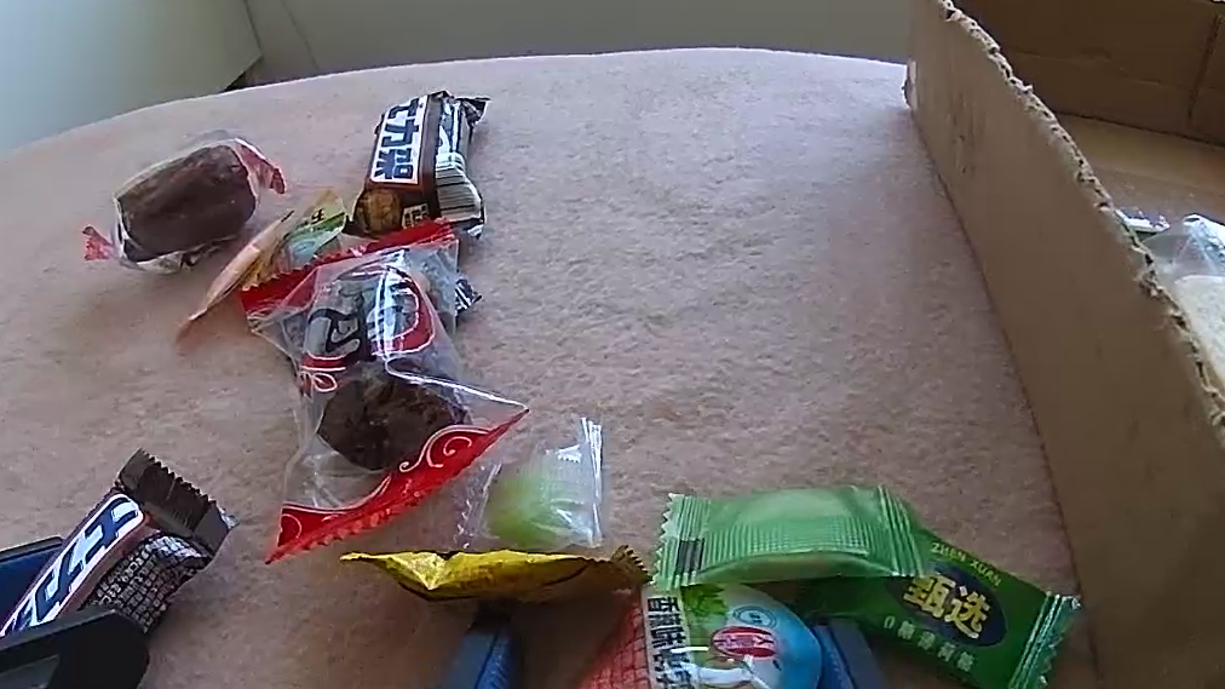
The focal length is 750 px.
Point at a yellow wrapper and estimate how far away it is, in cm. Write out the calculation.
Position in the image: (496, 574)
Edges: (389, 577), (647, 575)
Size in the image = sqrt((647 - 389)^2 + (577 - 575)^2) = 258 px
Physical size ≈ 4.2 cm
Depth = focal length * physical size / size in the image = 750 * 4.2 / 258 = 12.2 cm
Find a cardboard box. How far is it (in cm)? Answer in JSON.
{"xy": [1053, 263], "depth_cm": 11.8}
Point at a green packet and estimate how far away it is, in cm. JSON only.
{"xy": [866, 590], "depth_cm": 11.9}
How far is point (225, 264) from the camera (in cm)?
20.3
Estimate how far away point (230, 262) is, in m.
0.19
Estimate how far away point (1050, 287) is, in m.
0.12
